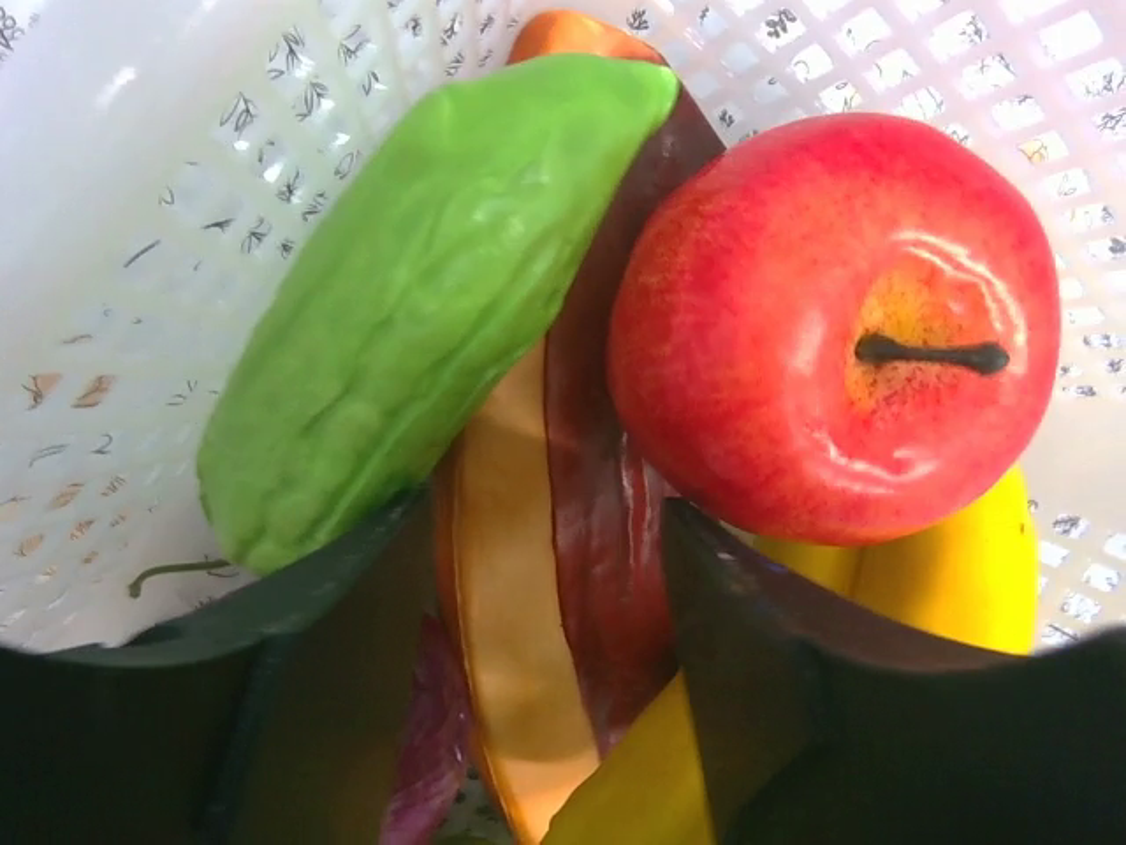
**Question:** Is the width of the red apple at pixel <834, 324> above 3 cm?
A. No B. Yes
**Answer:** B.

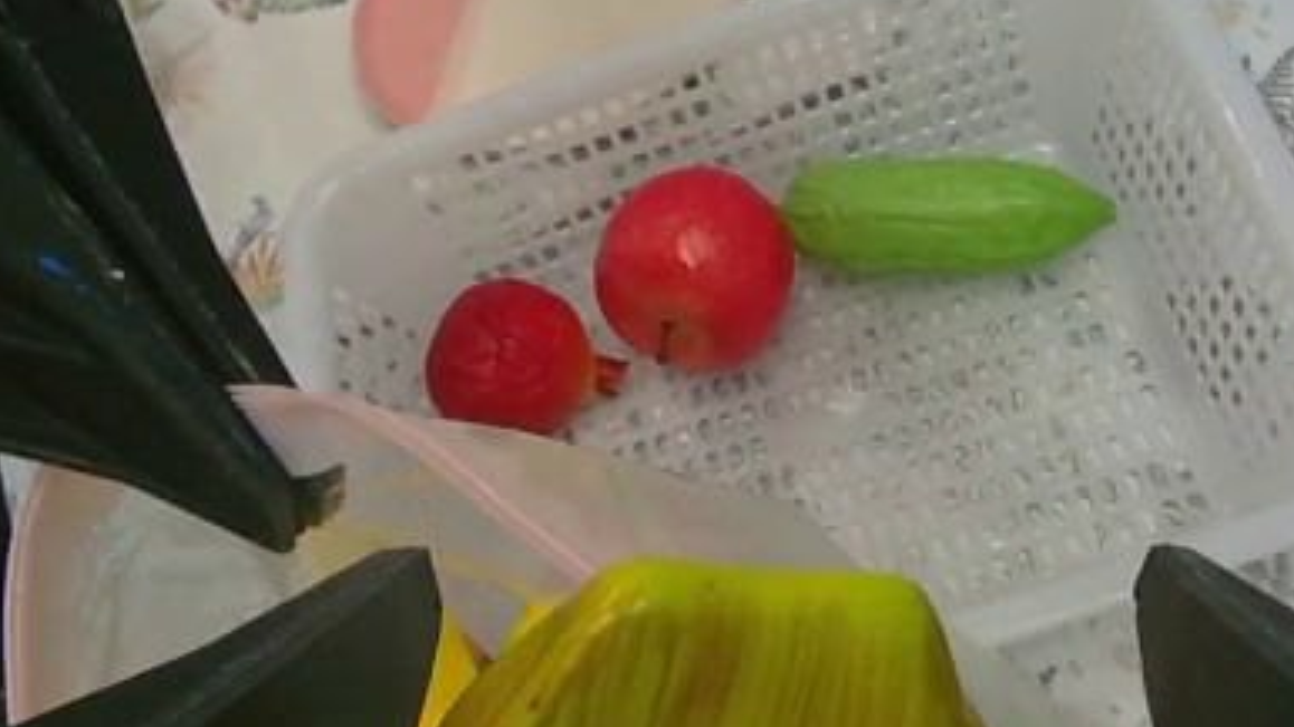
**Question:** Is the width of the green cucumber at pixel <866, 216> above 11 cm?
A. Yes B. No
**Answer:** B.

